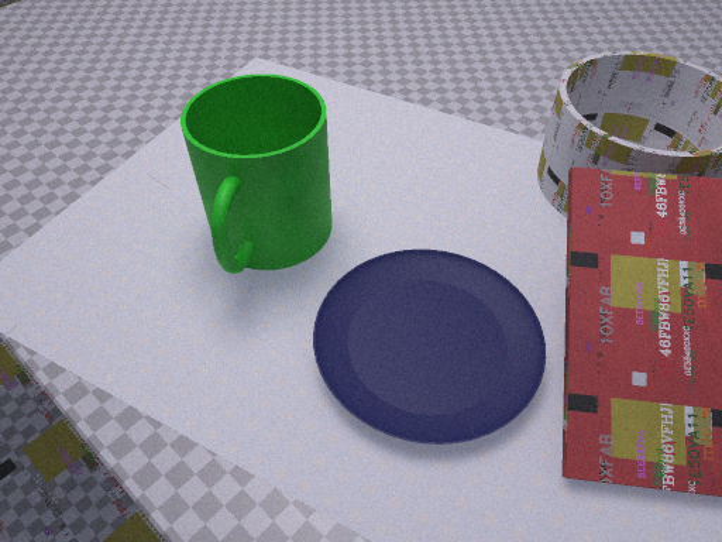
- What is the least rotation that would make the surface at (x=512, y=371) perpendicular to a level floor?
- 74 deg
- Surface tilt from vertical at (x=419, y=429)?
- 69 deg
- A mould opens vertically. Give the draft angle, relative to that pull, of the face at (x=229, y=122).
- 0 deg
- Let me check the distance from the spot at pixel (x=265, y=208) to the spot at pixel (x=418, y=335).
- 125 millimeters
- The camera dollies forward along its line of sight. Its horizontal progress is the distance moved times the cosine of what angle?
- 50 deg
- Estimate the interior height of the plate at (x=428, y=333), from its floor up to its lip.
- 8 millimeters
